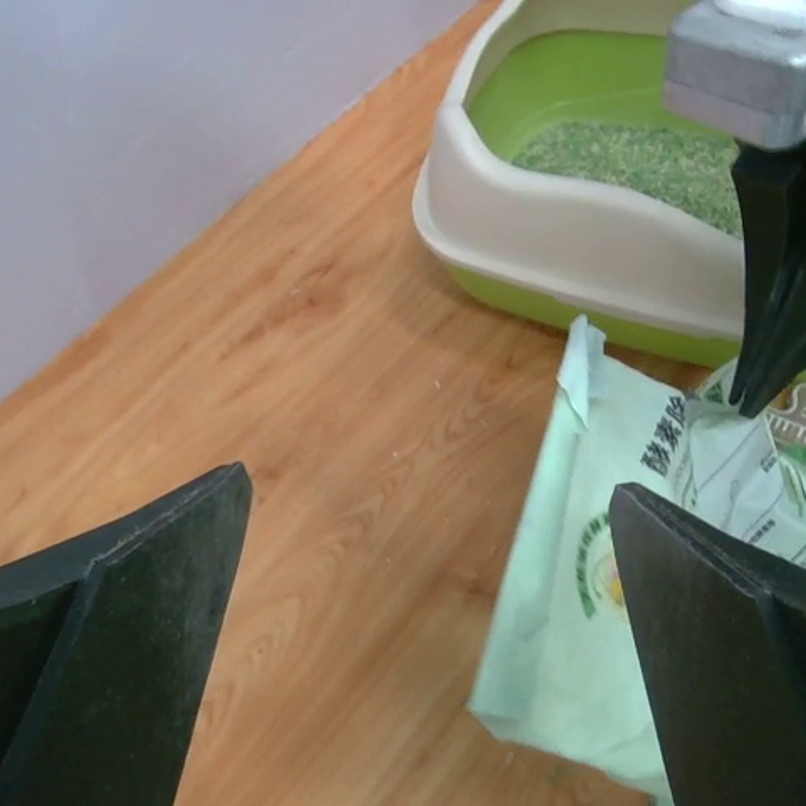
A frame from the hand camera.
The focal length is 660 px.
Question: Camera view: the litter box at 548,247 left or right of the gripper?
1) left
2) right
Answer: 2)

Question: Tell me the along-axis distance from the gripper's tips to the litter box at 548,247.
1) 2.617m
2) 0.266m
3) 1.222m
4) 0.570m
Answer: 2)

